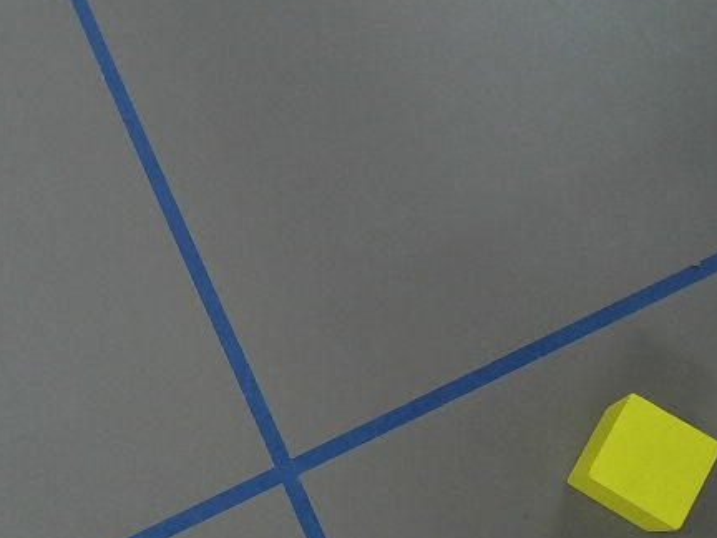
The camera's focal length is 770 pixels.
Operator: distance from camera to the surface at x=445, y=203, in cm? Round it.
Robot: 48cm
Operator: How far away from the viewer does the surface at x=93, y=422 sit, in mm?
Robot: 450mm
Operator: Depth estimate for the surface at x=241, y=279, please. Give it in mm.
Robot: 473mm
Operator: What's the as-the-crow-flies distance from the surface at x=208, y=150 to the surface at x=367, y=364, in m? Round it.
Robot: 0.17m
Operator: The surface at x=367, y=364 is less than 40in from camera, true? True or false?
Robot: True
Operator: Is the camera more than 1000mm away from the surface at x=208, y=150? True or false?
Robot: False
